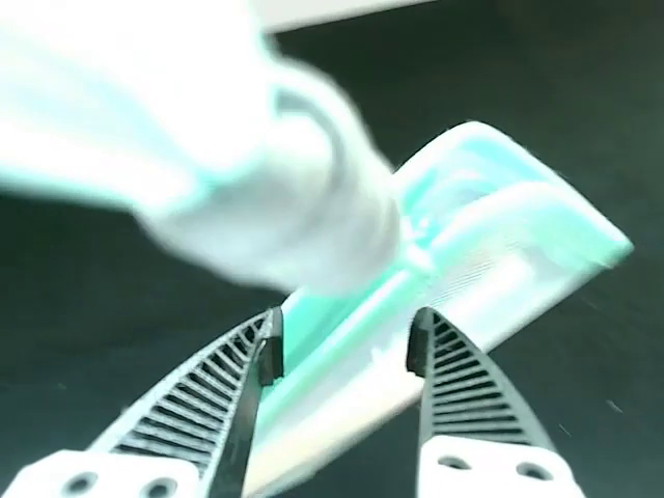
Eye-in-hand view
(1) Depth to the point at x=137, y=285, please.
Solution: I'd estimate 0.396 m.
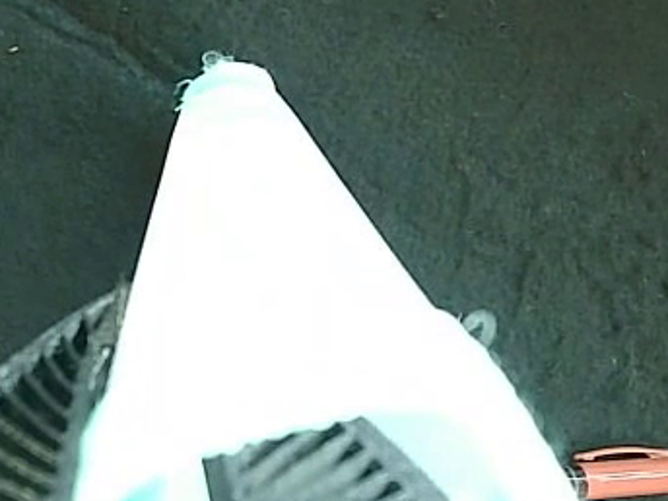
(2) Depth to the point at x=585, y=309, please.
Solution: I'd estimate 0.253 m.
